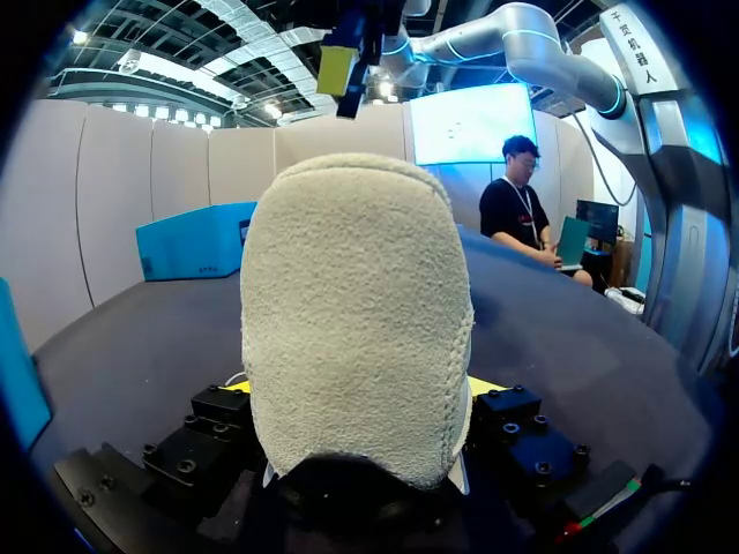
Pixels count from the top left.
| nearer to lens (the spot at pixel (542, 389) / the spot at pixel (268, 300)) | The spot at pixel (268, 300) |
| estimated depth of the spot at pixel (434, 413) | 4.8 cm |
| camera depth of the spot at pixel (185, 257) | 40.6 cm |
